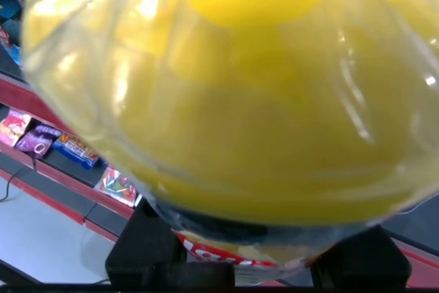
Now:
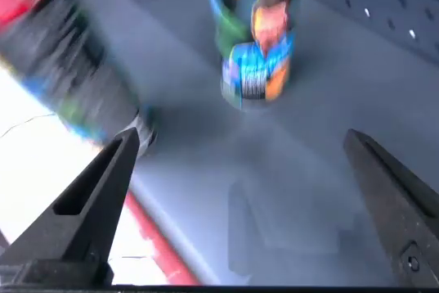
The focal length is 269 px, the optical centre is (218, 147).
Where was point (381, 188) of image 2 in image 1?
on the gripper
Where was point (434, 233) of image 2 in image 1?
on the gripper
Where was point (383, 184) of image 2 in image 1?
on the gripper
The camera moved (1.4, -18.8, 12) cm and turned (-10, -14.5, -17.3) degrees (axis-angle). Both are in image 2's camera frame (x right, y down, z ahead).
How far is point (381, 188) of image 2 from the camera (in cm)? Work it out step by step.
Match in image 1: it moves with the camera, so can't triangulate
Depth ~ 9.6 cm
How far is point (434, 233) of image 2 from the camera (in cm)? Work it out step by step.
Match in image 1: it moves with the camera, so can't triangulate
Depth ~ 7.1 cm
